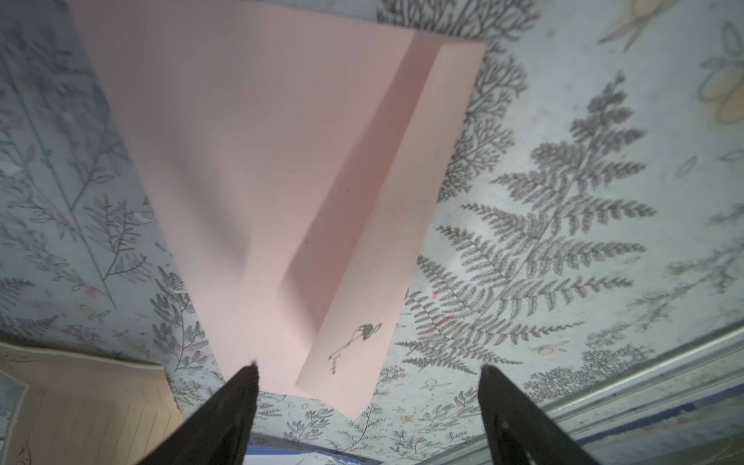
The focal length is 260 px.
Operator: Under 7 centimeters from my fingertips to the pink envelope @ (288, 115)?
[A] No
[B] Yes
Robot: A
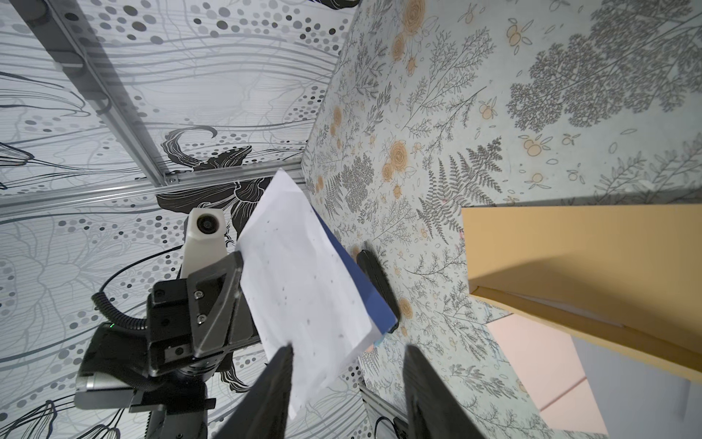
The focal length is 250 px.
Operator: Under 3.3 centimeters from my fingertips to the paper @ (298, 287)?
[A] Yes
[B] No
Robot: B
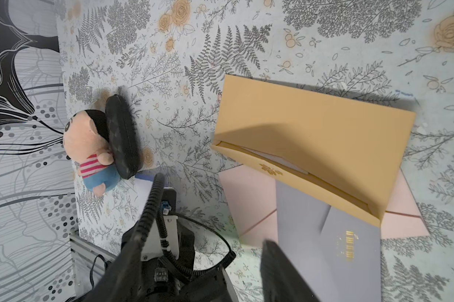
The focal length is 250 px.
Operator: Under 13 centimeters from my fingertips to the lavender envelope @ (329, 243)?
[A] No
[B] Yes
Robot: A
